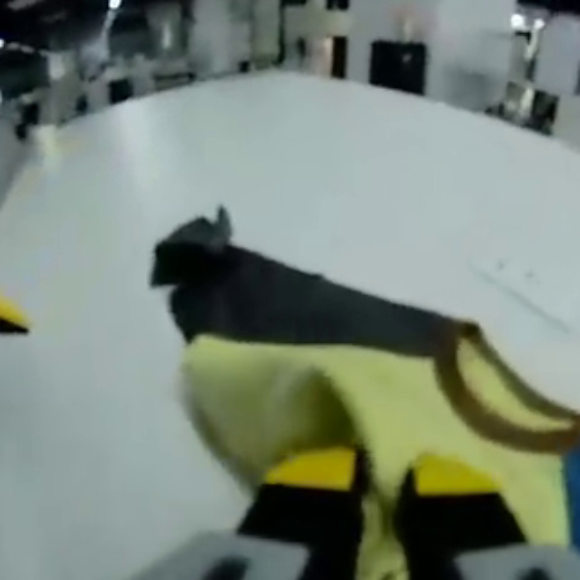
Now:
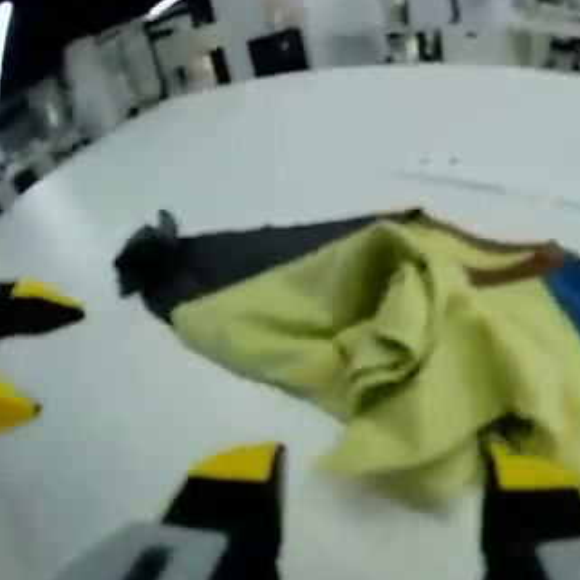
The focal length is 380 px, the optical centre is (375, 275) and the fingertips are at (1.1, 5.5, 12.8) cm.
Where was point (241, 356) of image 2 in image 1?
[237, 431]
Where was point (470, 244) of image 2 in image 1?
[512, 389]
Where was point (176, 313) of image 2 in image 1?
[196, 338]
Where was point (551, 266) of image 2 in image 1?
[579, 443]
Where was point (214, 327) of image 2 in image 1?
[223, 382]
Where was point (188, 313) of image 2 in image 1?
[205, 349]
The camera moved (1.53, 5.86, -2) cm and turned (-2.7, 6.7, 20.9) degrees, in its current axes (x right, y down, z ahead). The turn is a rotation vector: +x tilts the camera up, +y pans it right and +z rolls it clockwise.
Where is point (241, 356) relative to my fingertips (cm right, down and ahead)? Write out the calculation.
Match in image 1: (237, 431)
Lens distortion: too large to triangulate
Depth ~ 22.5 cm
Right of the camera ~ -8.4 cm
Down from the camera ~ 5.1 cm
Offset = (right, down, depth) - fingertips = (-8.4, 5.1, 22.5) - (1.1, 5.5, 12.8) = (-9.5, -0.4, 9.7) cm
If I closed now, would that point be between the fingertips? no
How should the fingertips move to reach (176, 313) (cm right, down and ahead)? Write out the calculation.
Match in image 1: (196, 338)
Lens distortion: too large to triangulate
Depth ~ 25.7 cm
Right of the camera ~ -15.0 cm
Down from the camera ~ 2.9 cm
Offset = (right, down, depth) - fingertips = (-15.0, 2.9, 25.7) - (1.1, 5.5, 12.8) = (-16.1, -2.6, 12.9) cm
If I closed now, would that point be between the fingertips? no
